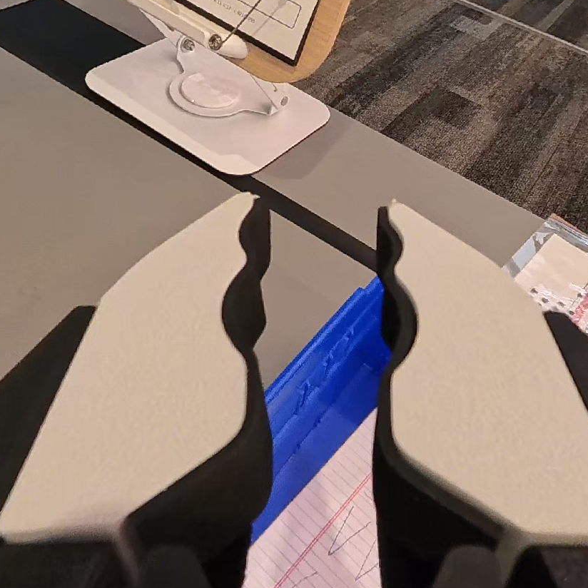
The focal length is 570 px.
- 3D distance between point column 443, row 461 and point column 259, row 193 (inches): 18.8
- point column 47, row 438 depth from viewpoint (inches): 2.9
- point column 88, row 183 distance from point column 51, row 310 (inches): 5.4
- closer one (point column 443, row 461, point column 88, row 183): point column 443, row 461
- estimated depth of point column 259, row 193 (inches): 20.9
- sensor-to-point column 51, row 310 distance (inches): 16.8
